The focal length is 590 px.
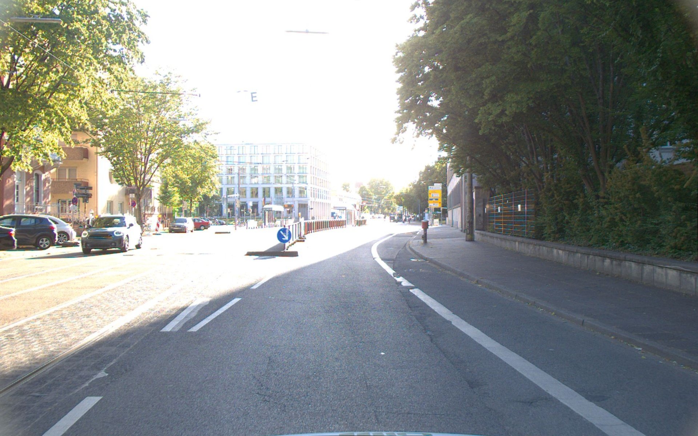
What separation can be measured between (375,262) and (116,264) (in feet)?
28.4

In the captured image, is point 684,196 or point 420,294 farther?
point 684,196

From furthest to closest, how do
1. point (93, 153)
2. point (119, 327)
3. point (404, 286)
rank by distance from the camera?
1. point (93, 153)
2. point (404, 286)
3. point (119, 327)

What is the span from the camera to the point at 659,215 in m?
14.5

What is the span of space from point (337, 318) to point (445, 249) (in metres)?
17.5

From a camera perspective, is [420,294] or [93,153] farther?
[93,153]

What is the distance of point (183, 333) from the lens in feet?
25.3

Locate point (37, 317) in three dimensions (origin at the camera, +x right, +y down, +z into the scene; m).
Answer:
(-4.94, 1.52, 9.13)

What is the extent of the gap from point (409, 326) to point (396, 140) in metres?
18.7

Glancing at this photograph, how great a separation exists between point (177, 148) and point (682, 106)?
44778mm

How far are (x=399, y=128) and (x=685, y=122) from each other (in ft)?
56.0

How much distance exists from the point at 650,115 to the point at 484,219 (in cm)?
2024

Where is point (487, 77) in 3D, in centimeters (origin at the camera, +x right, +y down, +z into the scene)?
(359, -352, 1585)

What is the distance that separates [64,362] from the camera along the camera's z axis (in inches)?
244

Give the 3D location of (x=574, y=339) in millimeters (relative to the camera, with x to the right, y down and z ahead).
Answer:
(2904, 1570, 7745)

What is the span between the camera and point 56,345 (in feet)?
22.9

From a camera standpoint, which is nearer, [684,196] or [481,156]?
[684,196]

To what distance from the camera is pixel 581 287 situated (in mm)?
12445

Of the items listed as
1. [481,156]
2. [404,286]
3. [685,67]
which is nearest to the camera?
[685,67]

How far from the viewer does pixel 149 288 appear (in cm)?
1244

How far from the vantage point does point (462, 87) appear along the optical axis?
16079mm

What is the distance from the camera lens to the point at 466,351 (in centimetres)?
702

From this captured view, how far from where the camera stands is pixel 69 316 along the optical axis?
29.3ft
